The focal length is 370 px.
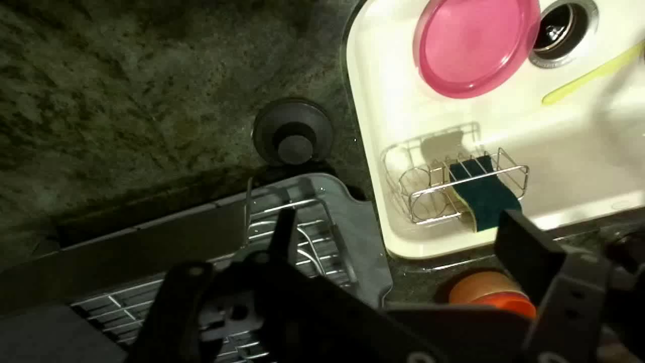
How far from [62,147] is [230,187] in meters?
0.168

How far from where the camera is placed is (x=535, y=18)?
0.547 meters

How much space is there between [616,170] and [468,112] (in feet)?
0.840

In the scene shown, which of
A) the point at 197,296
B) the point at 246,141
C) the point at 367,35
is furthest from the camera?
the point at 367,35

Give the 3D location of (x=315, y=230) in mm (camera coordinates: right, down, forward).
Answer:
(-12, 56, 440)

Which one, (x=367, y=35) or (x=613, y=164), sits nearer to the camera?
(x=367, y=35)

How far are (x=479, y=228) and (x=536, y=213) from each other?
11.5 centimetres

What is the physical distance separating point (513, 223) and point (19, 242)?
1.706ft

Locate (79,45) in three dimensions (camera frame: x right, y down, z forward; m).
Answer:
(-0.211, -0.118, 0.318)

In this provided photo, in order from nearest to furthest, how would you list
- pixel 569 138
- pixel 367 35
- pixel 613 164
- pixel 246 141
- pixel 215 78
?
pixel 215 78, pixel 246 141, pixel 367 35, pixel 613 164, pixel 569 138

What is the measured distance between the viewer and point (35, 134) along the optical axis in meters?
0.361

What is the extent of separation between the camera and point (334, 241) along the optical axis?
458 mm

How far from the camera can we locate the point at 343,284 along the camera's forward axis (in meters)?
0.512

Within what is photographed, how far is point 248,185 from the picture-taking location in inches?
15.45

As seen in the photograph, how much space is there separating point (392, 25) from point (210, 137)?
326mm

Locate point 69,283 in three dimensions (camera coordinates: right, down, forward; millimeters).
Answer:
(-240, 94, 348)

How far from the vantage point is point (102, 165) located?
388 millimetres

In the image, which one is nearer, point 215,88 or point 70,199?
point 215,88

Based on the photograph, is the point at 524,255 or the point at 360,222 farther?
the point at 360,222

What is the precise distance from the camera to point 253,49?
33.3cm

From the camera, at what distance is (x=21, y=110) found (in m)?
0.346

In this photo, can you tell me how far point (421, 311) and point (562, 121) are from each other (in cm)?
74.2

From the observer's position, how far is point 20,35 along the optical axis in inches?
12.22
